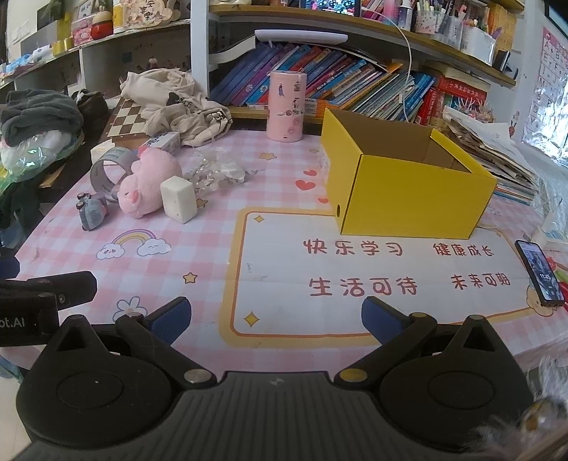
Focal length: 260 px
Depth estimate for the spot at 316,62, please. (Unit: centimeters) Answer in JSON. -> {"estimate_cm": 59.8}
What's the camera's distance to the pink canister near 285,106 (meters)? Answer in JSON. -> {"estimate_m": 0.534}
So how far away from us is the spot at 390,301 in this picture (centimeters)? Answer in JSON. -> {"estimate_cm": 27.2}
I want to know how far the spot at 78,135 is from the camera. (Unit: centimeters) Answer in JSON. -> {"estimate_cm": 47.8}
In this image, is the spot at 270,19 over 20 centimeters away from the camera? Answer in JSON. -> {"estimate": true}
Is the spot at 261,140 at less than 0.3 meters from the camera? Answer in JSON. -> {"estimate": false}
